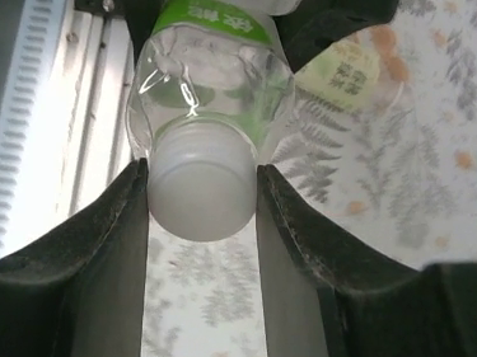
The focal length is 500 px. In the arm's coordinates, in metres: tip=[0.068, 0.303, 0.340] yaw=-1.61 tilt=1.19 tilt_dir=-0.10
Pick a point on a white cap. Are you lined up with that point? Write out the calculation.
White cap: pixel (200, 186)
Where the gripper would land if lowered vertically: (205, 174)
Gap right in the picture ≈ -0.003 m
Gap up in the picture ≈ -0.005 m
Picture right, in the arm's axes = (cos(yaw), sin(yaw)) = (cos(-1.61), sin(-1.61)) = (-0.039, -0.999)
Picture up, in the arm's axes = (-sin(yaw), cos(yaw)) = (0.999, -0.039)
Move = gap right × picture right + gap up × picture up = -0.003 × (-0.039, -0.999) + (-0.005) × (0.999, -0.039) = (-0.005, 0.003) m
New position = tip + move = (0.068, 0.303) + (-0.005, 0.003) = (0.063, 0.306) m
Length of the move = √((-0.005)² + 0.003²) = 0.006 m
Lined up (within 0.02 m)? 0.006 < 0.02, so yes
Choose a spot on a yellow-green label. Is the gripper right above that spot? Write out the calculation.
Yellow-green label: pixel (349, 74)
Where the gripper would land if lowered vertically: (205, 174)
Gap right in the picture ≈ 0.172 m
Gap up in the picture ≈ 0.150 m
Picture right, in the arm's axes = (cos(yaw), sin(yaw)) = (cos(-1.61), sin(-1.61)) = (-0.039, -0.999)
Picture up, in the arm's axes = (-sin(yaw), cos(yaw)) = (0.999, -0.039)
Move = gap right × picture right + gap up × picture up = 0.172 × (-0.039, -0.999) + 0.150 × (0.999, -0.039) = (0.143, -0.178) m
New position = tip + move = (0.068, 0.303) + (0.143, -0.178) = (0.211, 0.125) m
Length of the move = √(0.143² + (-0.178)²) = 0.228 m
Lined up (within 0.02 m)? 0.228 ≥ 0.02, so no
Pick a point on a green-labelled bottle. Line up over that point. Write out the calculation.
Green-labelled bottle: pixel (209, 80)
Where the gripper would land if lowered vertically: (205, 174)
Gap right in the picture ≈ 0.002 m
Gap up in the picture ≈ 0.032 m
Picture right, in the arm's axes = (cos(yaw), sin(yaw)) = (cos(-1.61), sin(-1.61)) = (-0.039, -0.999)
Picture up, in the arm's axes = (-sin(yaw), cos(yaw)) = (0.999, -0.039)
Move = gap right × picture right + gap up × picture up = 0.002 × (-0.039, -0.999) + 0.032 × (0.999, -0.039) = (0.032, -0.003) m
New position = tip + move = (0.068, 0.303) + (0.032, -0.003) = (0.100, 0.300) m
Length of the move = √(0.032² + (-0.003)²) = 0.032 m
Lined up to begin with (within 0.02 m)? 0.032 ≥ 0.02, so no
